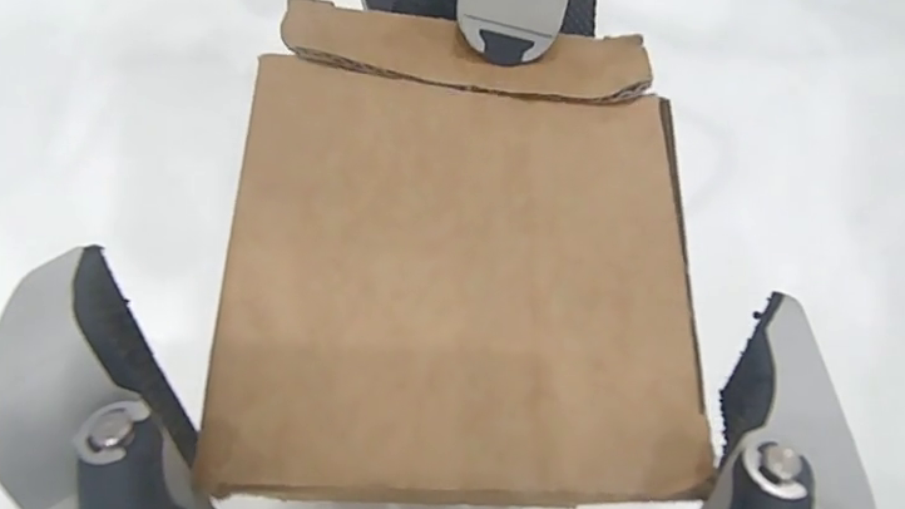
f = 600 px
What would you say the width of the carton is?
79 mm
